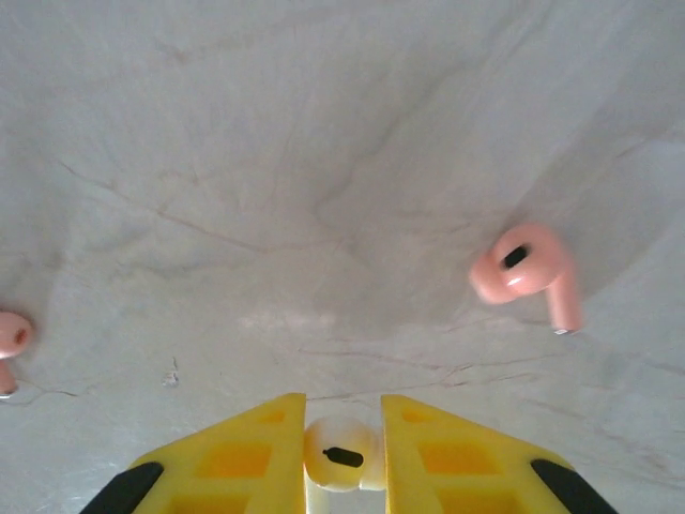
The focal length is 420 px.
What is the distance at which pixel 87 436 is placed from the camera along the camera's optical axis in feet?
0.477

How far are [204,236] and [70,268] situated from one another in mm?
45

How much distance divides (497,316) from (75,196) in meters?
0.119

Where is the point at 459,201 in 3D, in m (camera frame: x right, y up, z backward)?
(0.030, 0.014, -0.102)

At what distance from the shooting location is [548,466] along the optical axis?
0.061 metres

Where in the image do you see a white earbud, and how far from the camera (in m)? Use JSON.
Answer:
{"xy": [340, 454], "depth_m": 0.088}

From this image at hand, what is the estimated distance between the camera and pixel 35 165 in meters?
0.113

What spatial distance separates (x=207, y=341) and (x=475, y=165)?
89mm

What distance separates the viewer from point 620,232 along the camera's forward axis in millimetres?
100

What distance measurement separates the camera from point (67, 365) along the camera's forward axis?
136 millimetres

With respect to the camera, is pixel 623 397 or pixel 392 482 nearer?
pixel 392 482

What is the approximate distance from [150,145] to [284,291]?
0.169 feet

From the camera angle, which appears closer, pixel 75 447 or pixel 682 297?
pixel 682 297

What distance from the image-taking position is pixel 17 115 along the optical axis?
4.28 inches

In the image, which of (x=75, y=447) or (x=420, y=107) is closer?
(x=420, y=107)

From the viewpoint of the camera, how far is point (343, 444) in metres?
0.089

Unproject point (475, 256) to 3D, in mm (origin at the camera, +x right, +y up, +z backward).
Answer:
(35, 1, -106)

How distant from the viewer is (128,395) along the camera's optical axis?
0.137 meters
